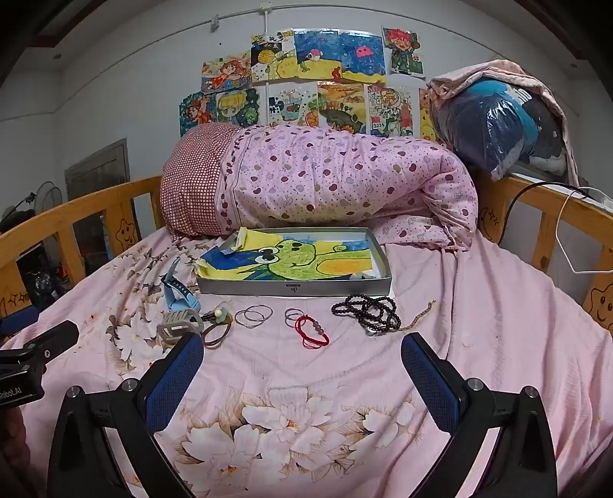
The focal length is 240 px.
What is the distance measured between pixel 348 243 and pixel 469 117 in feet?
1.65

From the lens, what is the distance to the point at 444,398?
0.06 m

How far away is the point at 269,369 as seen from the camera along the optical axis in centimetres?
25.2

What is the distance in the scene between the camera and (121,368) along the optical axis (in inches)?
8.96

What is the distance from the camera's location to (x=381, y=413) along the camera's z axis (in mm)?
191

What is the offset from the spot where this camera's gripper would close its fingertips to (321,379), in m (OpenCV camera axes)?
(0.020, 0.086, 0.109)

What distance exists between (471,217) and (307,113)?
1.01 metres

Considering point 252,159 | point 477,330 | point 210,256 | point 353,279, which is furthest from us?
point 252,159

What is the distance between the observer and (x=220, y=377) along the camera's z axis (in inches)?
9.37

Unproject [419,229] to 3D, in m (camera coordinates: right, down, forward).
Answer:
(0.296, -0.095, 0.541)

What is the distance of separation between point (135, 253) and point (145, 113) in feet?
4.01

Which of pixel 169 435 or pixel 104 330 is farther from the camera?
pixel 104 330

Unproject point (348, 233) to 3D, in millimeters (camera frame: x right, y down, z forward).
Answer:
(116, -86, 591)

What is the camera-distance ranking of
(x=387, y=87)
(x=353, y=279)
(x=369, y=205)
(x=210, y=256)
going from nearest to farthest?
(x=353, y=279) < (x=210, y=256) < (x=369, y=205) < (x=387, y=87)

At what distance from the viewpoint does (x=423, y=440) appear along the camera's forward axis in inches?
5.75

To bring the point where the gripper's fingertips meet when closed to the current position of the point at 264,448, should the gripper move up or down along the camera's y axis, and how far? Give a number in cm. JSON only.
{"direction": "down", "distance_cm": 12.6}

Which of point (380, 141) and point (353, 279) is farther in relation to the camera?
point (380, 141)

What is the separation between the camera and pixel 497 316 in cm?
26.3

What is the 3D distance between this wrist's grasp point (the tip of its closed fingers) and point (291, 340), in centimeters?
18.5

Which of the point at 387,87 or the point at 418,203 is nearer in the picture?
the point at 418,203

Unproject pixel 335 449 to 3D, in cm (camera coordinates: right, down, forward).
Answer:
(2.9, 16.3, 16.2)

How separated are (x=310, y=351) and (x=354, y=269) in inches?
9.14

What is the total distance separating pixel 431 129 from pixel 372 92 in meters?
0.41

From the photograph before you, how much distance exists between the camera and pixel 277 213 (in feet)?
1.88

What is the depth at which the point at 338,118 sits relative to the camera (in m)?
1.08

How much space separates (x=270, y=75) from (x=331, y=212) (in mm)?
1026

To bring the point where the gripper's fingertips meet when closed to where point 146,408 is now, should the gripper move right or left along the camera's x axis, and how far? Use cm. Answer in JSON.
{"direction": "left", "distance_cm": 5.2}
